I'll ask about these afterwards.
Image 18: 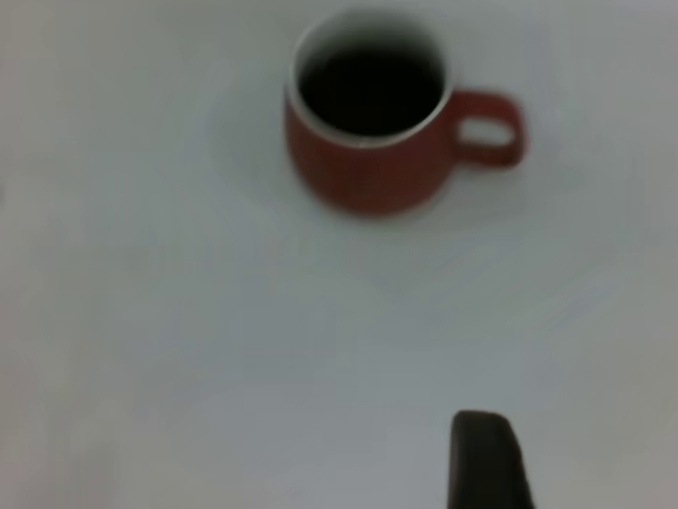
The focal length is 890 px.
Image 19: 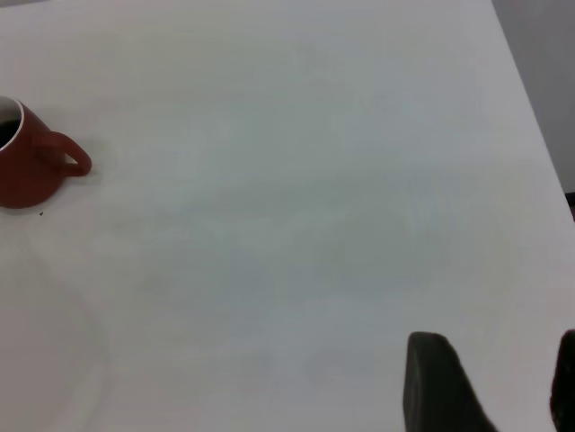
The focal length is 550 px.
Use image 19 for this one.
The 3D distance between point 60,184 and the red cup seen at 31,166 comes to 4.8 cm.
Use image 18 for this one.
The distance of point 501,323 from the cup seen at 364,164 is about 11.5 cm.
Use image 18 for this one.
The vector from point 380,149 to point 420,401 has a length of 13.2 cm.
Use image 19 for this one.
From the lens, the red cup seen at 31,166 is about 54.4 cm away.
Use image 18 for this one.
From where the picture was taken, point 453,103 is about 44.5 cm away.
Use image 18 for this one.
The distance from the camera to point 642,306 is 47.1 cm.
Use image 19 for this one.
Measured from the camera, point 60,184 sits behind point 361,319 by 9.8 cm.
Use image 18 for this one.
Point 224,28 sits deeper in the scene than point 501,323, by 7.3 cm.
